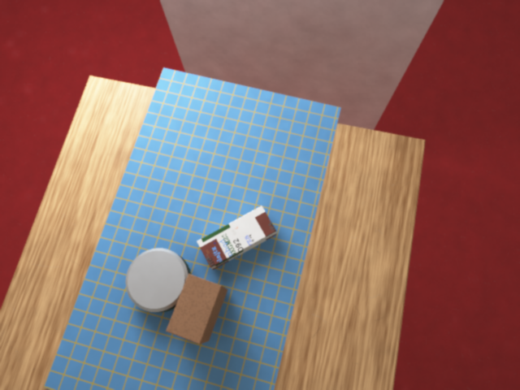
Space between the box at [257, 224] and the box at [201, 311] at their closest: 18 millimeters
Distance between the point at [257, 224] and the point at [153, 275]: 156 millimeters
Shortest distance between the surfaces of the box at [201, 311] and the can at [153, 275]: 5 millimeters
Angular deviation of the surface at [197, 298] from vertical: 90°
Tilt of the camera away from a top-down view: 16°
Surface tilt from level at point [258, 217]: 0°
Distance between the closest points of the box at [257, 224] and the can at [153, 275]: 28 millimeters
